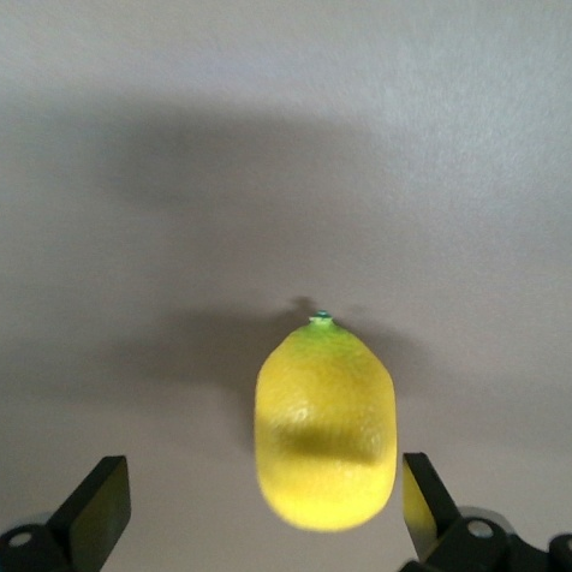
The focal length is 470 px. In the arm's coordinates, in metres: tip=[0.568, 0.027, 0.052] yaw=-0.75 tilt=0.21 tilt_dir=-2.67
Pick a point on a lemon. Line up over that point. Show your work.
Lemon: pixel (325, 399)
Spot straight below the gripper: (268, 451)
Error right in the picture ≈ 0.021 m
Error up in the picture ≈ 0.021 m
Picture right, in the arm's axes = (cos(yaw), sin(yaw)) = (cos(-0.75), sin(-0.75)) = (0.732, -0.682)
Picture up, in the arm's axes = (-sin(yaw), cos(yaw)) = (0.682, 0.732)
Move = error right × picture right + error up × picture up = 0.021 × (0.732, -0.682) + 0.021 × (0.682, 0.732) = (0.030, 0.001) m
New position = tip + move = (0.568, 0.027) + (0.030, 0.001) = (0.598, 0.028) m
Distance to move = √(0.030² + 0.001²) = 0.030 m
Lined up already (within 0.02 m)? 0.030 ≥ 0.02, so no
